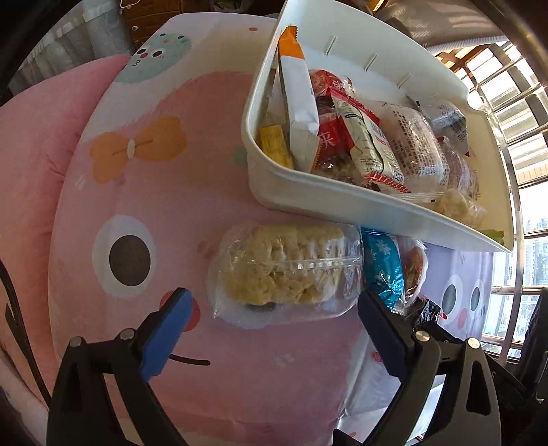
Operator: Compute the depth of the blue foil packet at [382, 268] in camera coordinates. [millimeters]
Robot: 147mm
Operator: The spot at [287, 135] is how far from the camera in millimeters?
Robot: 125mm
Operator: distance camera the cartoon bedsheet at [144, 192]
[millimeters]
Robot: 151mm
